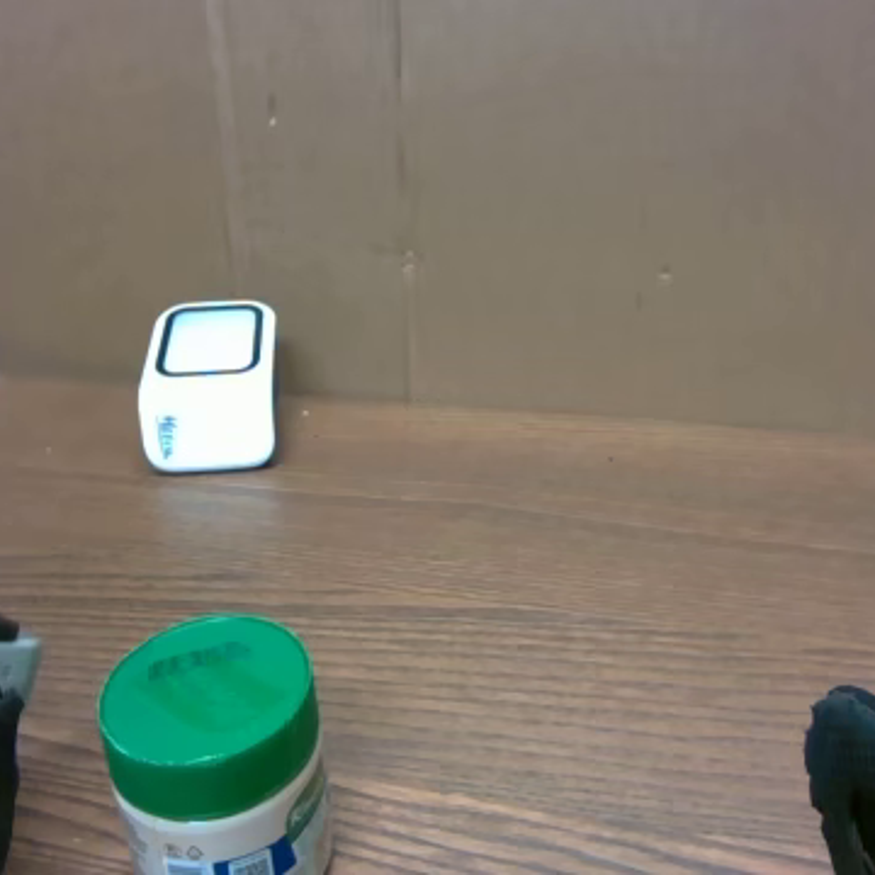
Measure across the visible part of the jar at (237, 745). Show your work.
Real size ≈ 6.4 cm
Endpoints: (104, 753), (323, 741)
Size in pixels = √((323 − 104)² + (753 − 741)²) = 219 px
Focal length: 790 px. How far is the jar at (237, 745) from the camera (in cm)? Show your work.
Depth = focal length × real size / size in pixels = 790 × 6.4 / 219 = 23.1 cm
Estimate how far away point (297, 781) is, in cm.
23.8
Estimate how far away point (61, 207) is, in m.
0.667
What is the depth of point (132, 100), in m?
0.612
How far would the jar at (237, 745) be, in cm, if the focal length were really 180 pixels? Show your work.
Depth = focal length × real size / size in pixels = 180 × 6.4 / 219 = 5.3 cm
